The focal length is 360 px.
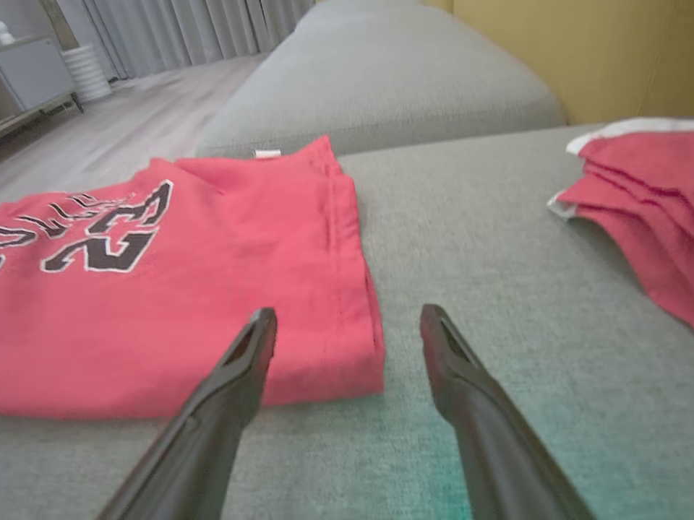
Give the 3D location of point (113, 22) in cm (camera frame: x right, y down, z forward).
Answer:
(-200.2, -203.5, 309.3)

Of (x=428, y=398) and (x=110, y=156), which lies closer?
(x=428, y=398)

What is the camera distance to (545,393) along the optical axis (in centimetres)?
12.1

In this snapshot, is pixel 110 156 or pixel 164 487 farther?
pixel 110 156

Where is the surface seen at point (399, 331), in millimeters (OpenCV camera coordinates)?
(22, 30, 148)

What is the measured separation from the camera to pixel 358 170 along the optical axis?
29.0 cm

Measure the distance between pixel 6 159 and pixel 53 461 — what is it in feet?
8.610

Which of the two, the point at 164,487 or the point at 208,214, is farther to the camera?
the point at 208,214

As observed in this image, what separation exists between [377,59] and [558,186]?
51.4 cm

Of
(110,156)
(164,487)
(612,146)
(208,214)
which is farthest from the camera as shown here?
(110,156)

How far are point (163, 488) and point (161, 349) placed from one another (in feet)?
0.334

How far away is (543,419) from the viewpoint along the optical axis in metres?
0.114

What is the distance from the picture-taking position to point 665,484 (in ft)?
0.314

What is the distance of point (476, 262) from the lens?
176mm

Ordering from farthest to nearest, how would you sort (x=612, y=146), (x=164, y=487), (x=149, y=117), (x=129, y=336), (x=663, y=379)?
(x=149, y=117), (x=612, y=146), (x=129, y=336), (x=663, y=379), (x=164, y=487)

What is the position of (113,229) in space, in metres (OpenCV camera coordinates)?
(-0.168, -0.022, 0.255)

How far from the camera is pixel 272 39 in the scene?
3.166 meters

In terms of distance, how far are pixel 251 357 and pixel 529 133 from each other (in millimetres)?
332

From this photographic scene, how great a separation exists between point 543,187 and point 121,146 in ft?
6.603

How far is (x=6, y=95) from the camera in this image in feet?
6.586

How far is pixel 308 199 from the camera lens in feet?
0.721

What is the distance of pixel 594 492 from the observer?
96mm

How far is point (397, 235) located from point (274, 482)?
0.443 feet
